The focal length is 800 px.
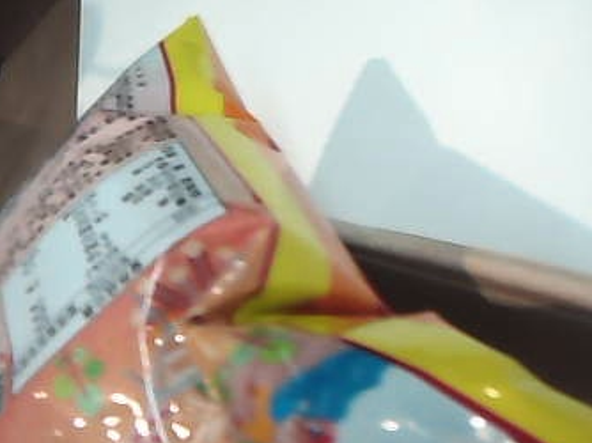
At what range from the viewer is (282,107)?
0.301 metres

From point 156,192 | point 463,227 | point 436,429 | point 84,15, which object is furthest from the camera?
point 84,15

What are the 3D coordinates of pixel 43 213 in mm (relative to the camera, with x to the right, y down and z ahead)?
(-48, -2, 153)

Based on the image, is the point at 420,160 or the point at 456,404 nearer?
the point at 456,404

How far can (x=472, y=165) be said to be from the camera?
224mm

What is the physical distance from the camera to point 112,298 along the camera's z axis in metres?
0.124

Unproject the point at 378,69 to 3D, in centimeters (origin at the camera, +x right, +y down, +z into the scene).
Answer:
(2.8, -5.1, 26.8)

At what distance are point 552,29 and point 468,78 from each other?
27 millimetres

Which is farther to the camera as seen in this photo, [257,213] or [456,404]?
[257,213]

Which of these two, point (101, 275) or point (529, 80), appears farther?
point (529, 80)

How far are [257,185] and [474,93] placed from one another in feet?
0.390

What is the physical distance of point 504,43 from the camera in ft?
0.759

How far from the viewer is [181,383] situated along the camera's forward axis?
109 mm

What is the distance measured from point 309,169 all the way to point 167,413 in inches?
6.87

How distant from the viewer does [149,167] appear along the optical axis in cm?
14.3

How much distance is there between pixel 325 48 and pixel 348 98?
0.031 m

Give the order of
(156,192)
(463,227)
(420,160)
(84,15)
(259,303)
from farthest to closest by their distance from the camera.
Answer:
(84,15) > (420,160) > (463,227) > (156,192) > (259,303)

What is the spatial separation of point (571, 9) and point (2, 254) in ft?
0.521

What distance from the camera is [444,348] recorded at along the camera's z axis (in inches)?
3.73

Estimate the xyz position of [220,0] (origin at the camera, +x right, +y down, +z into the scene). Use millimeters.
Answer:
(-35, -102, 367)

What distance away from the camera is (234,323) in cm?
11.3

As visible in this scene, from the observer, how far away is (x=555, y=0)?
8.79 inches

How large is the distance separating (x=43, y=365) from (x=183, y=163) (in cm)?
4.1
